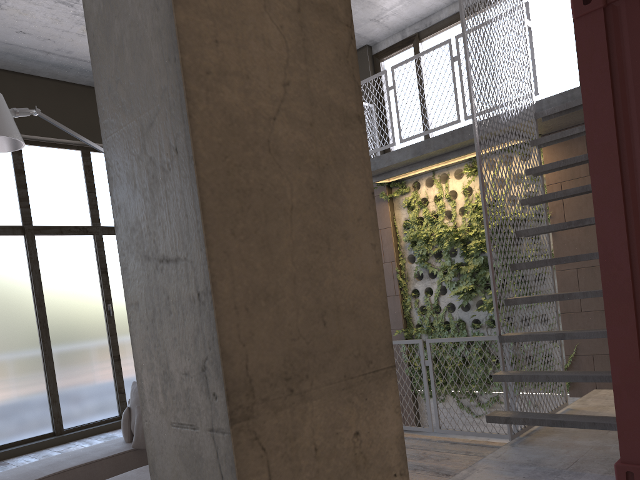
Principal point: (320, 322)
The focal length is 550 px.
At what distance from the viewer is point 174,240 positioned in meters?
1.07

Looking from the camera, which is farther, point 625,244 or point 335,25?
point 625,244

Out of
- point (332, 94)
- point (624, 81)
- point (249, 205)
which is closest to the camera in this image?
point (249, 205)

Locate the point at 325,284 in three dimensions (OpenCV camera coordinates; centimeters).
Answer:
(1, -8, 122)

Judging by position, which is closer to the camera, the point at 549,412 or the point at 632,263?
the point at 632,263

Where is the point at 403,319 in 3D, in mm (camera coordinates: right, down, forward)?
(1236, -43, 8117)

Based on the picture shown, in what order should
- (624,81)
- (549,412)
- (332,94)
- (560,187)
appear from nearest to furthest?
(332,94) < (624,81) < (549,412) < (560,187)

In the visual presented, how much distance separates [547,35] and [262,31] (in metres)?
6.56

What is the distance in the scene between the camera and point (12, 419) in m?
7.34

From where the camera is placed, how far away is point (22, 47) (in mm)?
6863

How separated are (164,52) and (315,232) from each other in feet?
1.49

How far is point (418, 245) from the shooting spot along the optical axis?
7.85 meters

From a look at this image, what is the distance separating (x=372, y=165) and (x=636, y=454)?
193 inches

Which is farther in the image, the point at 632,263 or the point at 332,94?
the point at 632,263

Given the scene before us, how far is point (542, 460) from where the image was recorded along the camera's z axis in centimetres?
416

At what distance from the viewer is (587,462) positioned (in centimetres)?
398

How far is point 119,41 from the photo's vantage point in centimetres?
112

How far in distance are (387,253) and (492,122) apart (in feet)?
11.4

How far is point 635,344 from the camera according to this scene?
320 centimetres

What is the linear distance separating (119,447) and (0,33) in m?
5.21

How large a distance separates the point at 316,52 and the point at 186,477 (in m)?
0.98

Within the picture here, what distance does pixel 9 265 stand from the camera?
7.43 meters

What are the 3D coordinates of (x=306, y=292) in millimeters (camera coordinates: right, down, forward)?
(-29, -65, 1177)
